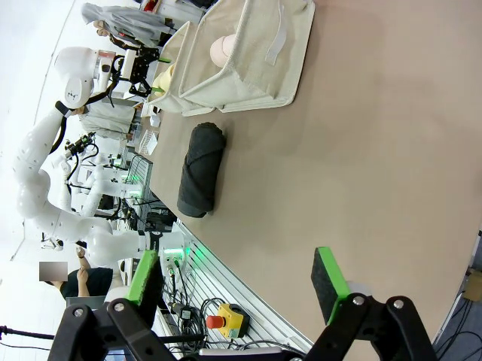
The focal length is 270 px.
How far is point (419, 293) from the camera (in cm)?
22.0
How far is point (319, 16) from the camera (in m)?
0.399
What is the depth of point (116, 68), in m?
0.645
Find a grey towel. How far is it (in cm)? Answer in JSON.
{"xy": [201, 172], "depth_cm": 58.0}
